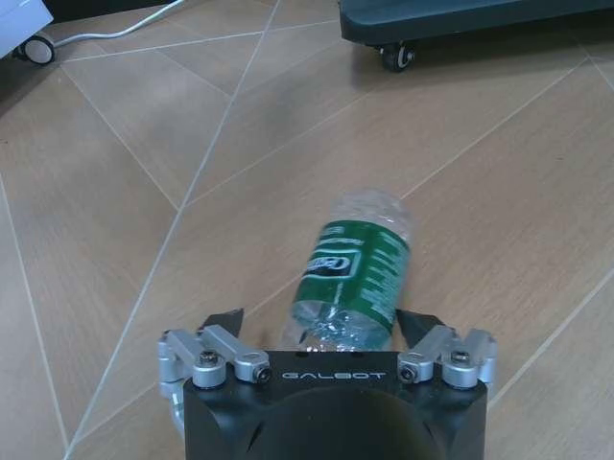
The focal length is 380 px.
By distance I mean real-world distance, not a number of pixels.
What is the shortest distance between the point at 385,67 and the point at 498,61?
121mm

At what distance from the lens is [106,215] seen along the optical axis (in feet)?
1.199

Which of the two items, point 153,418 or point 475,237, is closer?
point 153,418

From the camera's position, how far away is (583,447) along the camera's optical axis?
0.598 feet

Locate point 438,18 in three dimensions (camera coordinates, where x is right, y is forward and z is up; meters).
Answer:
(0.125, 0.341, 0.196)

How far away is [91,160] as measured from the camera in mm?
438

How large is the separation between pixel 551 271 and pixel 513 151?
12.1 centimetres

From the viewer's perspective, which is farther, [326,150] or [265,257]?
[326,150]

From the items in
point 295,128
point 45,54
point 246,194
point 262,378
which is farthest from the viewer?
point 45,54

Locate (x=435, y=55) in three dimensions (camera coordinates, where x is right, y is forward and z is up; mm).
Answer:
(157, 441, 210)

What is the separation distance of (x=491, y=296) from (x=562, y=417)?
0.240ft

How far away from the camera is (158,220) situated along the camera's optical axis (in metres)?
0.346

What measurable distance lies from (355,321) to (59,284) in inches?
10.53

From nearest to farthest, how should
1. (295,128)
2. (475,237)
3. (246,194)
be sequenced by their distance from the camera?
(475,237) < (246,194) < (295,128)

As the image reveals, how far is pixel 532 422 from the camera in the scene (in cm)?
19.2

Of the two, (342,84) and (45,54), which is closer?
(342,84)

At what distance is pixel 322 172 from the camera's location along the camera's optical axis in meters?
0.345

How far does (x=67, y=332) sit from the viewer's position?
11.10 inches

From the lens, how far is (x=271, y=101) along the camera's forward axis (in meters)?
0.448

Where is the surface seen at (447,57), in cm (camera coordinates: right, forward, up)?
(16.9, 43.3, 20.4)

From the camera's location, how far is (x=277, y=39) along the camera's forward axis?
0.563 m

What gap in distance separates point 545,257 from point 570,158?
0.345 feet

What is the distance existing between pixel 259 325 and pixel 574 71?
389 millimetres
